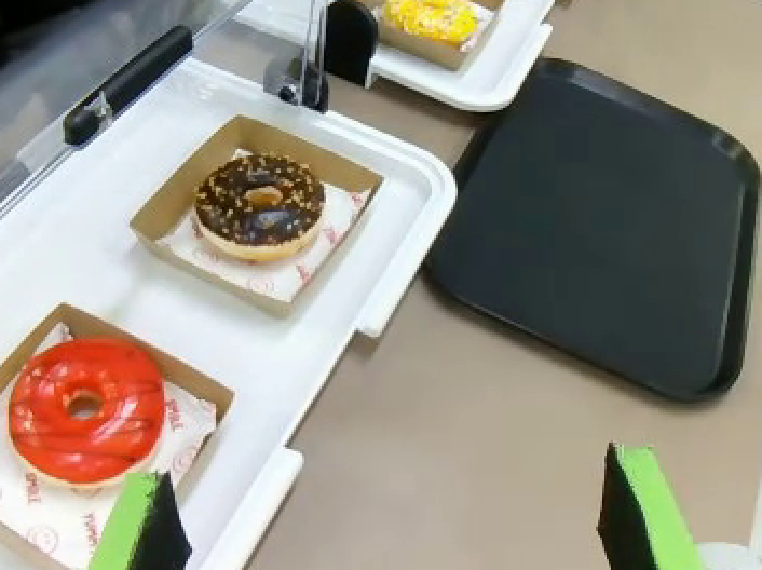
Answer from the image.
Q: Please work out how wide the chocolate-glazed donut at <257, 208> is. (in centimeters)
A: 8.9 centimeters.
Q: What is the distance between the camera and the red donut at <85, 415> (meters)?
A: 0.416 meters.
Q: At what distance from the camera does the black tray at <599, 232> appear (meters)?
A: 0.607 meters.
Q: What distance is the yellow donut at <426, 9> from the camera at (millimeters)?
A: 717 millimeters.
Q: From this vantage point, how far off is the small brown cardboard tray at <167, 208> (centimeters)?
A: 53.1 centimeters.
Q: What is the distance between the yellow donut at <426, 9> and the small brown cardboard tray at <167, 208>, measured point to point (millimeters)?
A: 341 millimeters.
